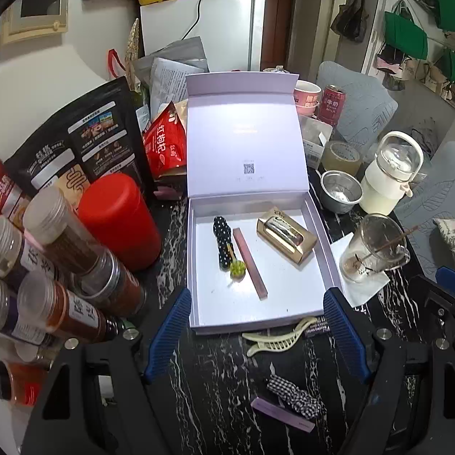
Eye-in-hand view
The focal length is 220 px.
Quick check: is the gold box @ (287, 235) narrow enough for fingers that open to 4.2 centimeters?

Nope

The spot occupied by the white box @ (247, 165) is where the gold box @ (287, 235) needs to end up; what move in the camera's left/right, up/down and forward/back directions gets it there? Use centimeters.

7 centimeters left / 12 centimeters up / 2 centimeters forward

